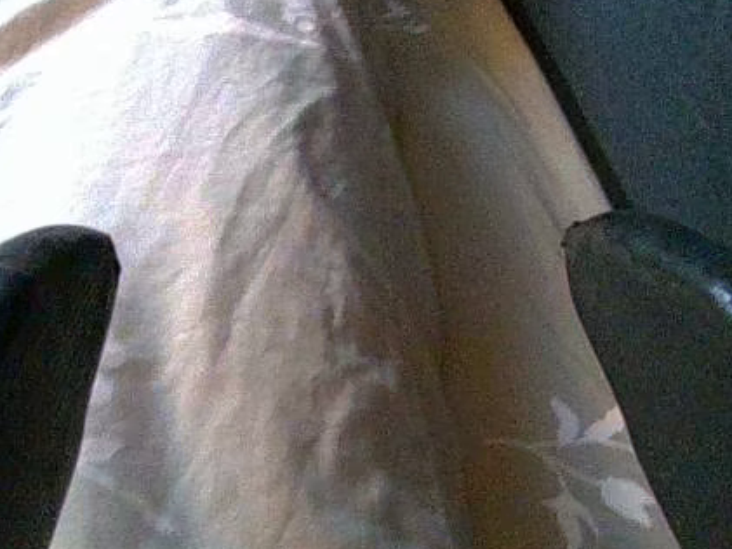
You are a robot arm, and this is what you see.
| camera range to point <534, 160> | 0.479 meters |
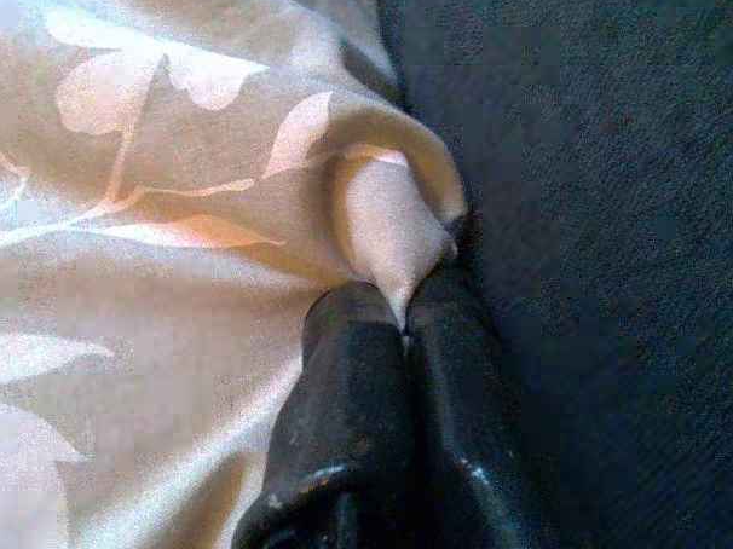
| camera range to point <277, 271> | 0.092 meters |
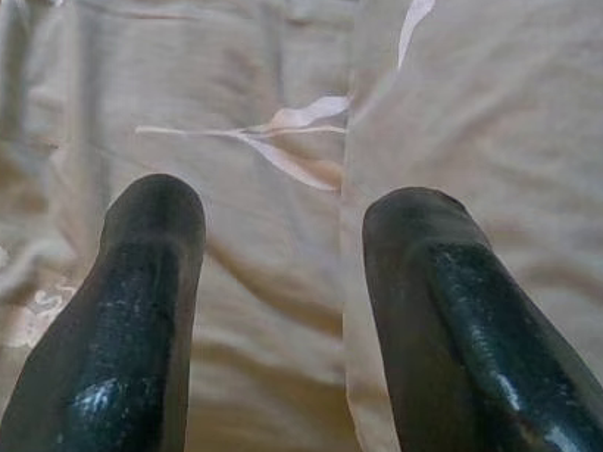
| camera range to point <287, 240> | 0.326 meters |
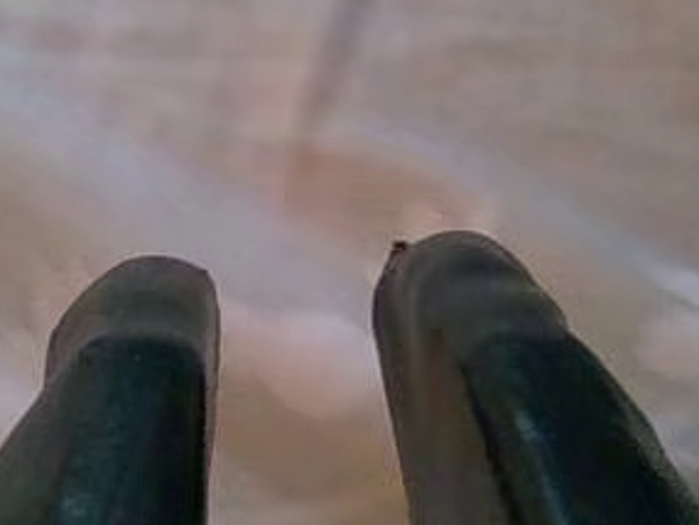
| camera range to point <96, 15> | 0.193 meters |
